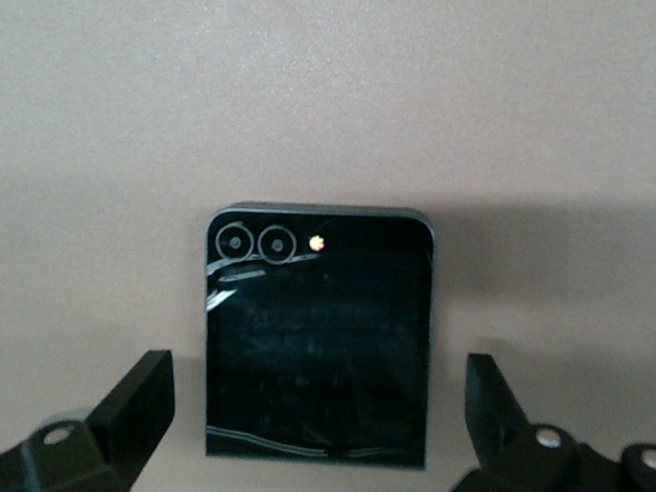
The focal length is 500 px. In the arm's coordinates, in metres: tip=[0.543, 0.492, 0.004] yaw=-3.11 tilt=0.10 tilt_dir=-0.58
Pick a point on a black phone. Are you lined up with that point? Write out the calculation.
Black phone: at (318, 335)
Spot straight below the gripper: (324, 365)
Offset right in the picture ≈ -0.001 m
Offset up in the picture ≈ 0.013 m
Picture right, in the arm's axes = (cos(yaw), sin(yaw)) = (cos(-3.11), sin(-3.11)) = (-1.000, -0.032)
Picture up, in the arm's axes = (-sin(yaw), cos(yaw)) = (0.032, -1.000)
Move = offset right · picture right + offset up · picture up = -0.001 · (-1.000, -0.032) + 0.013 · (0.032, -1.000) = (0.001, -0.013) m
New position = tip + move = (0.543, 0.492) + (0.001, -0.013) = (0.544, 0.479) m
Length of the move = √(0.001² + (-0.013)²) = 0.013 m
Lined up (within 0.02 m)? 0.013 < 0.02, so yes
